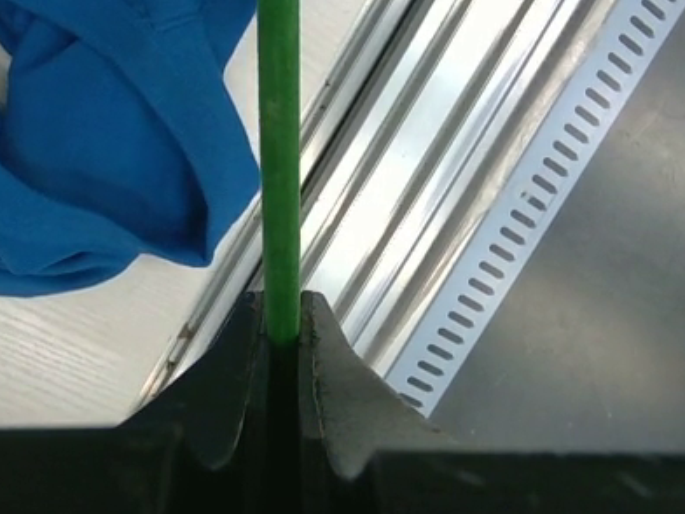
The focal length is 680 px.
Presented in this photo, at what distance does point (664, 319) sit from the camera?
44.6 centimetres

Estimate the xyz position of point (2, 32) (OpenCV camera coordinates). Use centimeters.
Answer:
(-14.4, -9.5, 27.3)

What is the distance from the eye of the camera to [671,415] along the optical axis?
1.549 ft

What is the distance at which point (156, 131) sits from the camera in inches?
11.27

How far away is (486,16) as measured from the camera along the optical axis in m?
0.35

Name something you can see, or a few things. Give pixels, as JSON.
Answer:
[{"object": "thin green triangular hanger", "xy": [280, 112]}]

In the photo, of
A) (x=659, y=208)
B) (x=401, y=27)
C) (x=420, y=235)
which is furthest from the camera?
(x=659, y=208)

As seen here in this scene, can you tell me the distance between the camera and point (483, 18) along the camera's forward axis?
0.35m

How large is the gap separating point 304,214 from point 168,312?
0.282 feet

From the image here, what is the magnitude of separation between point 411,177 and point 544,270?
4.05 inches

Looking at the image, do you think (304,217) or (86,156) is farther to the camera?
(304,217)

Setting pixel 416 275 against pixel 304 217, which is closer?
pixel 304 217

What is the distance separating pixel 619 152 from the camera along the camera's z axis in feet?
1.31

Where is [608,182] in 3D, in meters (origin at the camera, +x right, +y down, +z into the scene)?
(0.151, -0.043, 0.402)

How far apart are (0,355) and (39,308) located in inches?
1.20

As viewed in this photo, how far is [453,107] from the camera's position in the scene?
36.1 centimetres

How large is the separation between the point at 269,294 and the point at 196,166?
0.18m

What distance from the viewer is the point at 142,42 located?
0.27 meters
